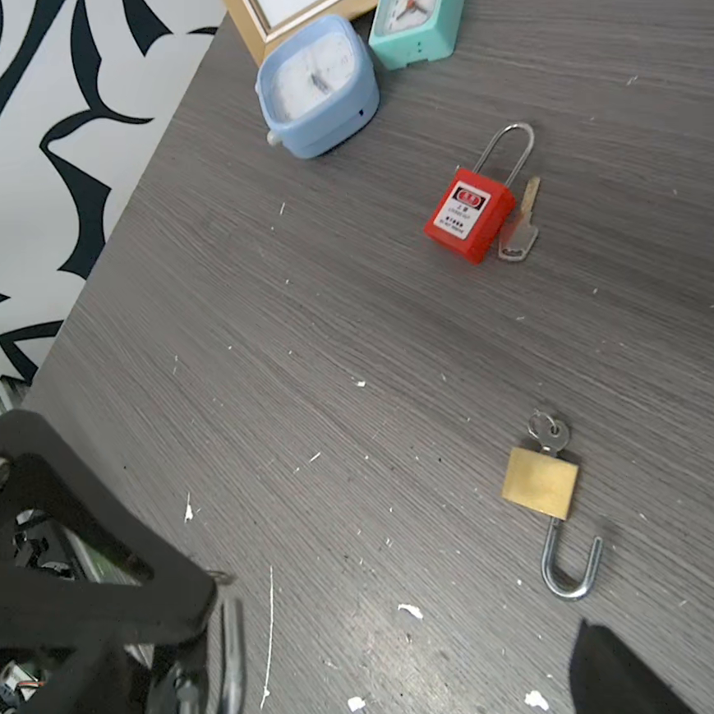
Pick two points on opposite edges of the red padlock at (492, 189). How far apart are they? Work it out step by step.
Physical span ≈ 4.3 cm
Opposite edges: (456, 169), (515, 202)
Span in the image = √((515 − 456)² + (202 − 169)²) = 68 px
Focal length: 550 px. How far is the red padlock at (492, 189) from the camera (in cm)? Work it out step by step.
Distance from the camera = focal length × physical span ÷ span in the image = 550 × 4.3 ÷ 68 = 34.8 cm
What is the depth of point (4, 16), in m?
0.552
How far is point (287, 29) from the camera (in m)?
0.499
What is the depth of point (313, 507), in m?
0.373
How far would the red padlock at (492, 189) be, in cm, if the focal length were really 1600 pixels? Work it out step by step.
Distance from the camera = focal length × physical span ÷ span in the image = 1600 × 4.3 ÷ 68 = 101.2 cm
